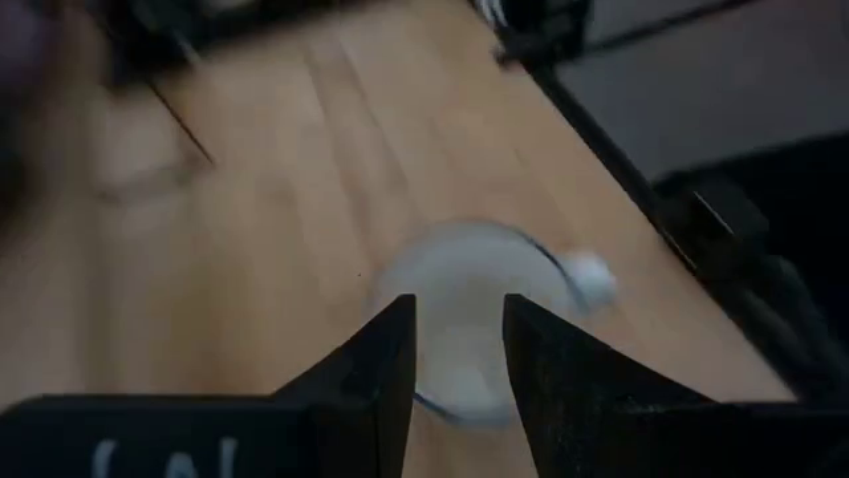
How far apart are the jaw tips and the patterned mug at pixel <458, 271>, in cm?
I'd put it at 8.7cm.
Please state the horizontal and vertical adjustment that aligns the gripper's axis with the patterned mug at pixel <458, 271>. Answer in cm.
Move the gripper 0.4cm right and 2.4cm down.
